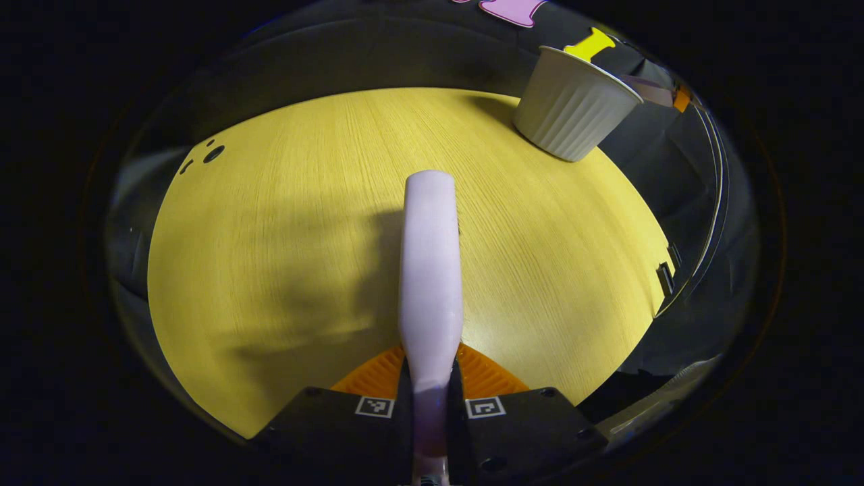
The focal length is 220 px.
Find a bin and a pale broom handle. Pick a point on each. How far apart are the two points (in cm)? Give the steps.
Bin: at (570, 109), depth ≈ 19.9 cm
Pale broom handle: at (429, 270), depth ≈ 10.5 cm
Offset in the image plane ≈ 31.3 cm
Depth offset = 19.9 - 10.5 = 9.4 cm
Total distance = √(offset in the image plane² + depth offset²) = √(31.3² + 9.4²) = 32.7 cm
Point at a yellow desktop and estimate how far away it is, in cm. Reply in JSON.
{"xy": [283, 235], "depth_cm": 16.9}
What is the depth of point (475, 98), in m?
0.344
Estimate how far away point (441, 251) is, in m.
0.109
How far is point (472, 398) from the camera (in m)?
0.068
